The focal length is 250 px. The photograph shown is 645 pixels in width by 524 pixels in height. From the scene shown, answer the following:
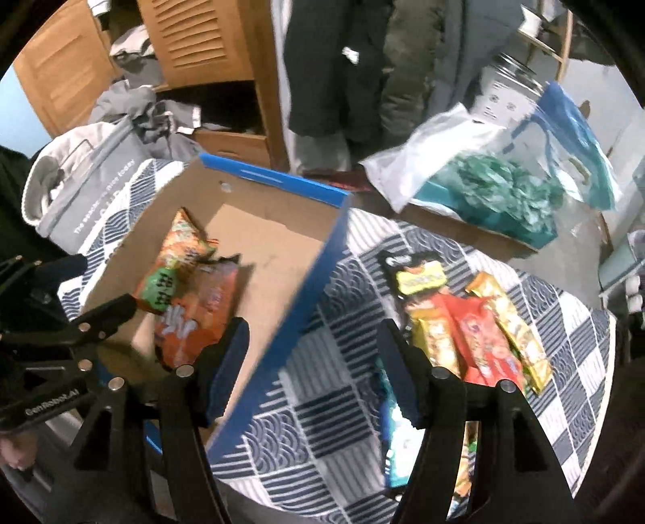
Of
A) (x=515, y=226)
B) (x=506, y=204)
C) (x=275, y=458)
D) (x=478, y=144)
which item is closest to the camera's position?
(x=275, y=458)

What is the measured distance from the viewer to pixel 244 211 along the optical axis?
37.8cm

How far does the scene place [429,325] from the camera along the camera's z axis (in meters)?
0.226

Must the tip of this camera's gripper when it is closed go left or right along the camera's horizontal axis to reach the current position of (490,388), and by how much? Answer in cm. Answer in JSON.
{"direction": "right", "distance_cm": 6.3}

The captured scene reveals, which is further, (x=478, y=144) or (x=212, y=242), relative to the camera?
(x=478, y=144)

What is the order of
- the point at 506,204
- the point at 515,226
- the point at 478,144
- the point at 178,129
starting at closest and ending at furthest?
the point at 506,204 < the point at 515,226 < the point at 478,144 < the point at 178,129

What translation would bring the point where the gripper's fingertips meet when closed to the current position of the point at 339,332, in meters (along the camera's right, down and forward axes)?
(0.030, 0.046, 0.147)

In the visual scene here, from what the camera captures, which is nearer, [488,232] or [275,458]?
[275,458]

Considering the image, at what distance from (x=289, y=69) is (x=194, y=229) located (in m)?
0.384

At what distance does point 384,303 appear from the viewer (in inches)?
11.29

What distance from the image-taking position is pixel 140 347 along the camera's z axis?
0.937ft

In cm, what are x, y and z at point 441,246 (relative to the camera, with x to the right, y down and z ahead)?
(17.9, -2.0, 31.3)

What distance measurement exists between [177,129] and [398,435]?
109.3 centimetres

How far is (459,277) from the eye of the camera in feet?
0.975

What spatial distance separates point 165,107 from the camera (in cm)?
70.2

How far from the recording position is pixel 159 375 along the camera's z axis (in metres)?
0.268

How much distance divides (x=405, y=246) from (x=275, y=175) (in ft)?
0.625

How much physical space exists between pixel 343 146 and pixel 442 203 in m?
0.436

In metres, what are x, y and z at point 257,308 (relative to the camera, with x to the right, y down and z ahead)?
(-0.069, 0.060, 0.307)

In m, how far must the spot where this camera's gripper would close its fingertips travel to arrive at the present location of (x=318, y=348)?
0.157

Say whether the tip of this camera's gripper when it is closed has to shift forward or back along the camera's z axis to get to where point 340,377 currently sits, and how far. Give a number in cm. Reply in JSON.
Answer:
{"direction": "forward", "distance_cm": 12.1}

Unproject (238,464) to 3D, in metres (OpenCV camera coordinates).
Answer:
(-0.086, 0.238, 0.209)

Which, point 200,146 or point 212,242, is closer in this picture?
point 212,242

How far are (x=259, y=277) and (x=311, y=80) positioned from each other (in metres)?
0.398

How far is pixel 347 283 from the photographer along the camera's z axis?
12.12 inches

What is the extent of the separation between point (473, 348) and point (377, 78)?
47.0 centimetres

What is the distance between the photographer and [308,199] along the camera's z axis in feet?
0.902
